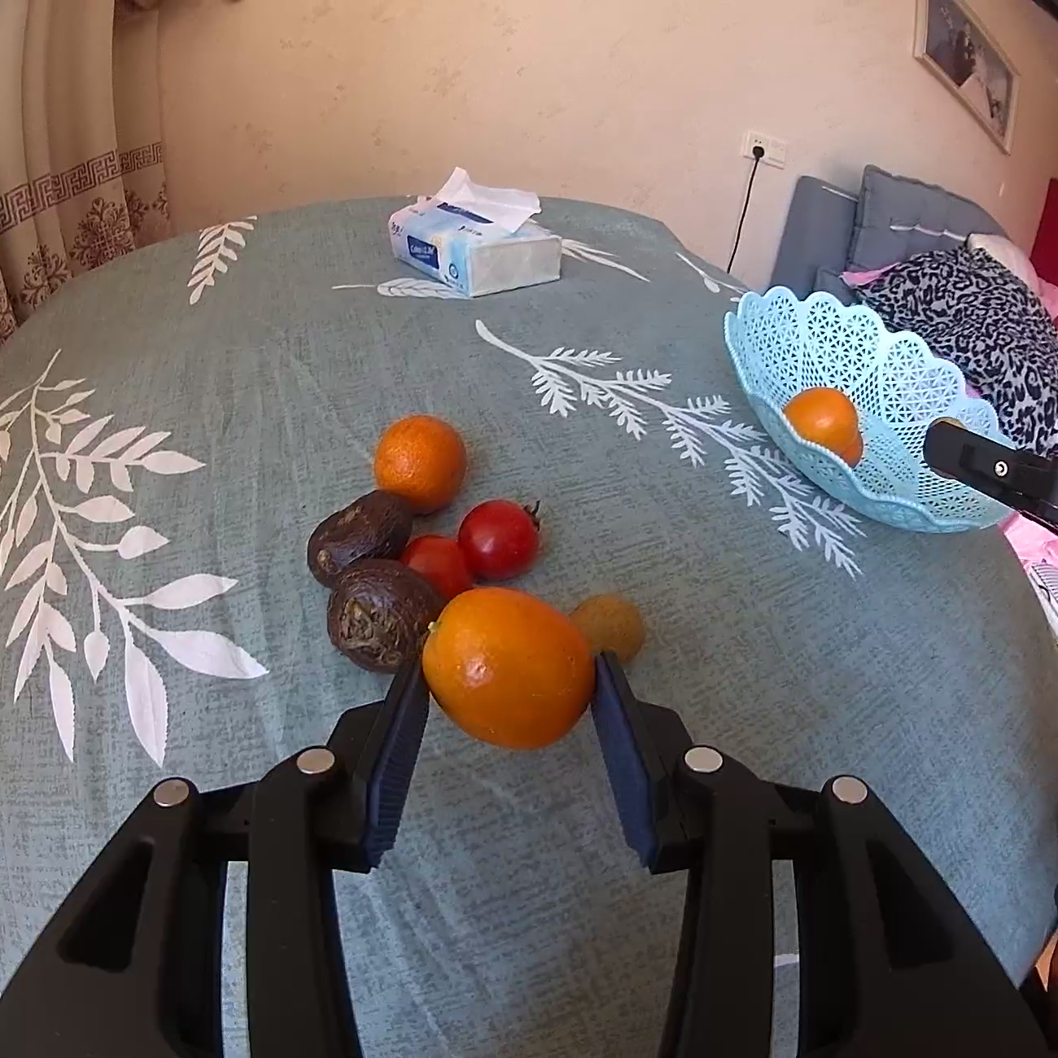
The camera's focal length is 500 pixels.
- true width of the orange at [507, 666]: 0.039 m.
- sensor-to-kiwi at [372, 526] distance: 0.162 m.
- viewer distance to the light blue lattice basket: 0.295 m.
